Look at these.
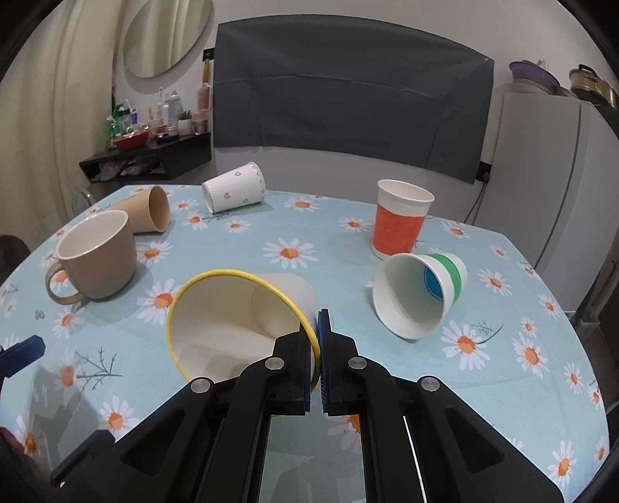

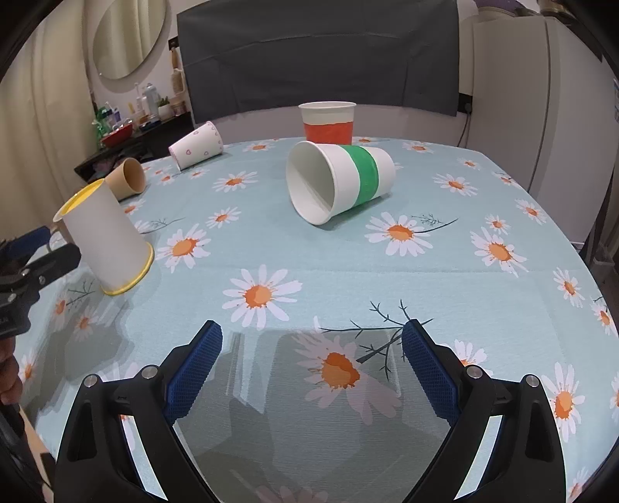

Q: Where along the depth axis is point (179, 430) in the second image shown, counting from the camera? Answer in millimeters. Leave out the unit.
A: 92
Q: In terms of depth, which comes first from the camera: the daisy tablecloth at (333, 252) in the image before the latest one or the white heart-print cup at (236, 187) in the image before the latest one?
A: daisy tablecloth
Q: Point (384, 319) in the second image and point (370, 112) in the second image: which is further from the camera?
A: point (370, 112) in the second image
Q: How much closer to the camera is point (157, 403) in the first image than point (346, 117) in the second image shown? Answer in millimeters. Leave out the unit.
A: 123
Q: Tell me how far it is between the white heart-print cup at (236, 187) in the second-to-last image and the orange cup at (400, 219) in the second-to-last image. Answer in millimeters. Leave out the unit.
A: 244
